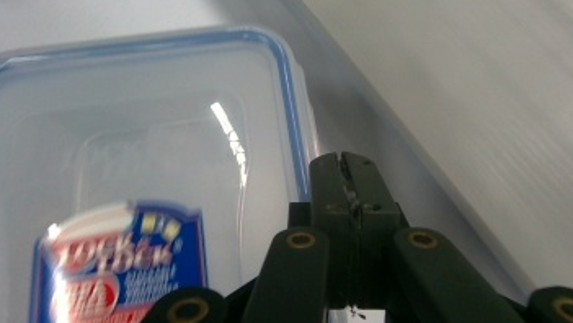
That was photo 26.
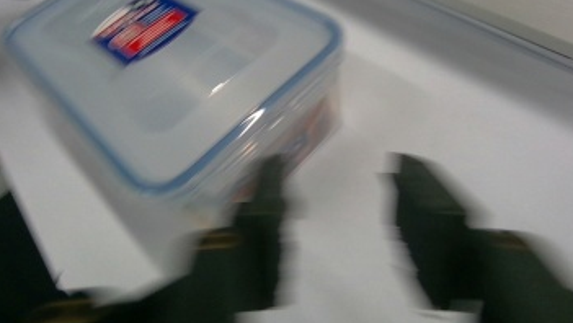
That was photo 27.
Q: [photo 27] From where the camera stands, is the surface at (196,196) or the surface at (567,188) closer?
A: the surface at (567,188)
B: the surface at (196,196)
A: B
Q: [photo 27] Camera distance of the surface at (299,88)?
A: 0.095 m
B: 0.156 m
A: B
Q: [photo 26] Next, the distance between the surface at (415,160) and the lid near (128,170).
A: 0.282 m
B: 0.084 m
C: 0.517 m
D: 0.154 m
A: D
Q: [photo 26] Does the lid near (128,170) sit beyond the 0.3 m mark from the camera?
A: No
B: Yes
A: A
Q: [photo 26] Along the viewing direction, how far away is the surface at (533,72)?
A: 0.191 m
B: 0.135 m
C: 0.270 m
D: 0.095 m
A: A
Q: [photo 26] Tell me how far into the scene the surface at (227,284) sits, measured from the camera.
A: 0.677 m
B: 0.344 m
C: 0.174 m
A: C
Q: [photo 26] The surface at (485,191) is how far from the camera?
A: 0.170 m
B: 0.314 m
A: A
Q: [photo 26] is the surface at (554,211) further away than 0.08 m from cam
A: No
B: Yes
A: B
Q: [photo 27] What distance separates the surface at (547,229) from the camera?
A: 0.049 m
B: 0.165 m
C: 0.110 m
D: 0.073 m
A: B
